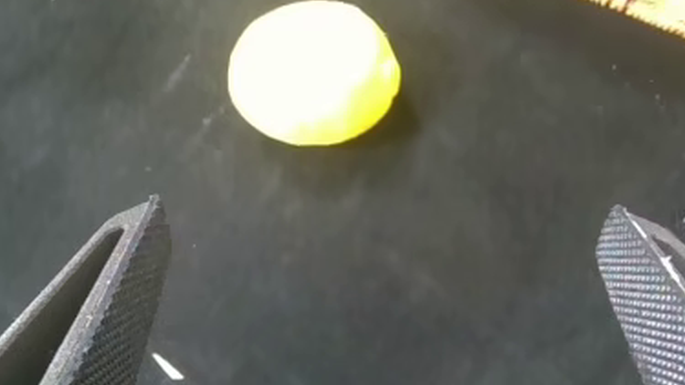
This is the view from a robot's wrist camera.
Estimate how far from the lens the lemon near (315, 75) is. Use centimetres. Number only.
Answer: 27.1
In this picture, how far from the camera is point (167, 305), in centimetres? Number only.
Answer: 31.4
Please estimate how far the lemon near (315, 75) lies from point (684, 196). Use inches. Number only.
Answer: 6.6
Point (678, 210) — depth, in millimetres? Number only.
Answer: 250
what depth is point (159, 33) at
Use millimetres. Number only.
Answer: 368
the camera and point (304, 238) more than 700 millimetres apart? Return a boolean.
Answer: false
